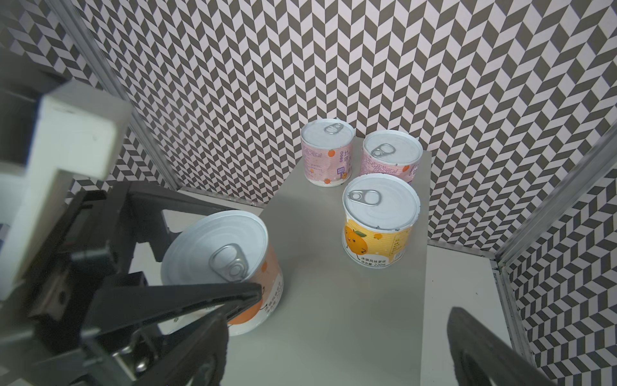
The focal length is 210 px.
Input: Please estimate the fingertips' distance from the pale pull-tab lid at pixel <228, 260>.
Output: Around 3.9 in to the pale pull-tab lid at pixel <228, 260>.
